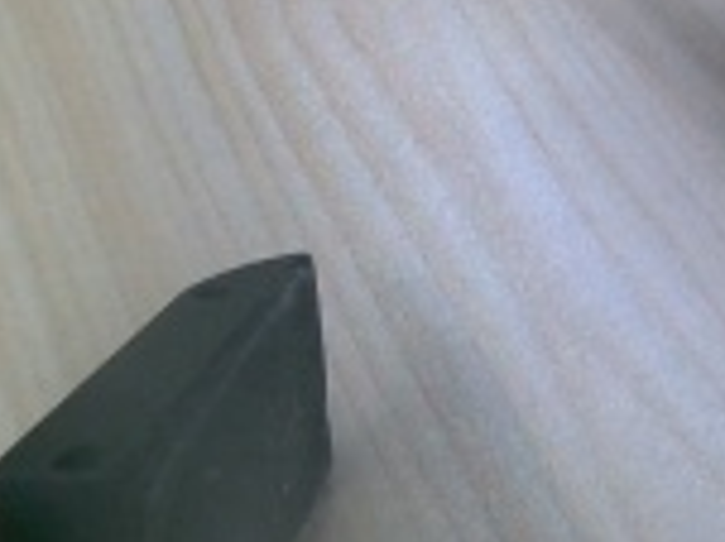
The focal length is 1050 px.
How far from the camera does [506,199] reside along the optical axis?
0.386 feet

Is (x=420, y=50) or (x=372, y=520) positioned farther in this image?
(x=420, y=50)

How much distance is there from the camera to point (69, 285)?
125 mm

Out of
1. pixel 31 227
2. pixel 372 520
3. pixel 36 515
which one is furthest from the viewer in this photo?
pixel 31 227

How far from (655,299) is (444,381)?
0.024m

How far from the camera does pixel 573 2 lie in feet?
0.424

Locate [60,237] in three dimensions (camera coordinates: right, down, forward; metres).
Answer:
(-0.032, -0.004, 0.128)

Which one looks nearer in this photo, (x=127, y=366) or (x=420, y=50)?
(x=127, y=366)

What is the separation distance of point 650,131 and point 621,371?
0.030 metres

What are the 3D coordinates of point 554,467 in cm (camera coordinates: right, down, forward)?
(1.9, 1.9, 10.2)

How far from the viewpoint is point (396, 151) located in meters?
0.124

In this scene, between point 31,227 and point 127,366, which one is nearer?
point 127,366

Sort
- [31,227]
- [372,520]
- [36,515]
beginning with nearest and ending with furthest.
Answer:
1. [36,515]
2. [372,520]
3. [31,227]

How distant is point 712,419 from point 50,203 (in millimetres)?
79

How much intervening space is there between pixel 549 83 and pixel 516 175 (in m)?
0.014

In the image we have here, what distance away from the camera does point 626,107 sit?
0.393ft

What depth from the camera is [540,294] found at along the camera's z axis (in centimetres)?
11.1

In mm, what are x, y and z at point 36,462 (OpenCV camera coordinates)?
(-18, 11, 68)

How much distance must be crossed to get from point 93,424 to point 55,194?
0.212 feet

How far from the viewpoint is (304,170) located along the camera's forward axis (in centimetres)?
12.5

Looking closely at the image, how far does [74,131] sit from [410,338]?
5.0 centimetres

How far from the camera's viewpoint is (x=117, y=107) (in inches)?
5.34

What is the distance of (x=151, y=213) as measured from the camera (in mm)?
127
